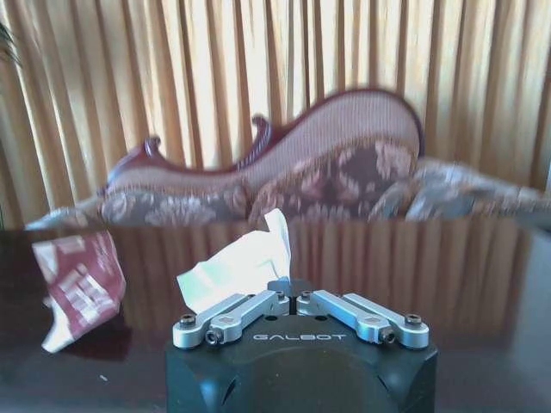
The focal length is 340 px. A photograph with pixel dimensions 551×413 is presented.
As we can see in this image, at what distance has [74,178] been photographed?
7.851 ft

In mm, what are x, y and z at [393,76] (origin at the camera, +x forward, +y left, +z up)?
(2119, -767, 840)

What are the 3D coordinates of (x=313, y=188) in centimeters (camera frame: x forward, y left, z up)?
(146.3, -18.3, 9.0)

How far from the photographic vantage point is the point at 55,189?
2419mm

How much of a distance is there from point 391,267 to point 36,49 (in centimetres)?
267.5

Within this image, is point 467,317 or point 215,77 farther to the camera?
point 215,77

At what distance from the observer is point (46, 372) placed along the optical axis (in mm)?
260

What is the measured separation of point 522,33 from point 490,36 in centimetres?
19.1

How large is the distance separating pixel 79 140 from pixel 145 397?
2.525 m

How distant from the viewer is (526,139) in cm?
213.6

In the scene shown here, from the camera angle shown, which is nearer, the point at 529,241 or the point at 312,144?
the point at 529,241

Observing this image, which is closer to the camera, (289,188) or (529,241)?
(529,241)

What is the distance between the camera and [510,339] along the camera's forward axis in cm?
27.6

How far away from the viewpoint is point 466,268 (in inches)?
15.36

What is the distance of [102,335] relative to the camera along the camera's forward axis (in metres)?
0.298

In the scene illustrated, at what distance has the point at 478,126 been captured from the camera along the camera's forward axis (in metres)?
2.127

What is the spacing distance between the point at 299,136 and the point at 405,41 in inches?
40.75

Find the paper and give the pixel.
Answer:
(237, 262)
